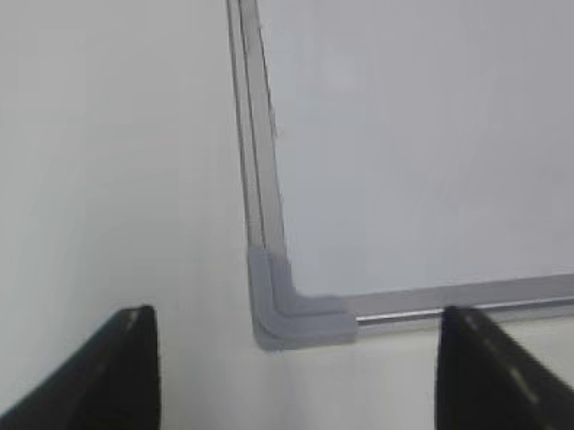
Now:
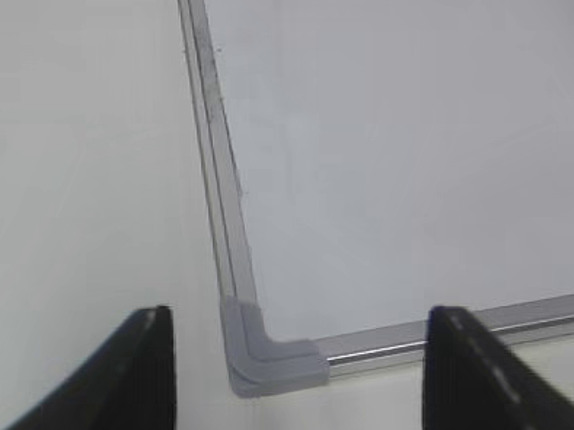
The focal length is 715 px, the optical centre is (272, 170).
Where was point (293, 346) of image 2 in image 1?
[321, 302]
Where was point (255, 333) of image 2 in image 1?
[283, 286]
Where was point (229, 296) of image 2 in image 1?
[257, 246]
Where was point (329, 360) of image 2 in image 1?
[358, 320]
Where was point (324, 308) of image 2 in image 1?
[355, 265]
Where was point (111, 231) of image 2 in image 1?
[138, 166]
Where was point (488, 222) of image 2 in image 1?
[536, 184]
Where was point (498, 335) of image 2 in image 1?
[537, 307]
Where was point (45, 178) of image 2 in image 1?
[72, 105]
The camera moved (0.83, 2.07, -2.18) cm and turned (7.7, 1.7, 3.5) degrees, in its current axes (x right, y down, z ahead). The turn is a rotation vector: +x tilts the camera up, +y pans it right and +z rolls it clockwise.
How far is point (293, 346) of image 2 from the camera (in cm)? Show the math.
Same point in image 1: (321, 302)
Lens distortion: small
With the camera's turn undone = (321, 302) rotated by (-7.7, -1.7, -3.5) degrees = (312, 401)
Disparity in y = 401 - 346 = 55 px
Pixels from centre = 401 - 170 = 231 px
Depth = (focal length × move down - pixels from centre × move ahead) / disparity = (715 × 2.07 - 231 × (-2.18)) / 55 = (1480.05 - (-503.58)) / 55 = 1983.63 / 55 = 36.1 cm
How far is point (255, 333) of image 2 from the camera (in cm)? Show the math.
Same point in image 1: (283, 286)
Lens distortion: small
With the camera's turn undone = (283, 286) rotated by (-7.7, -1.7, -3.5) degrees = (272, 387)
Disparity in y = 387 - 333 = 54 px
Pixels from centre = 387 - 170 = 217 px
Depth = (focal length × move down - pixels from centre × move ahead) / disparity = (715 × 2.07 - 217 × (-2.18)) / 54 = (1480.05 - (-473.06)) / 54 = 1953.11 / 54 = 36.2 cm
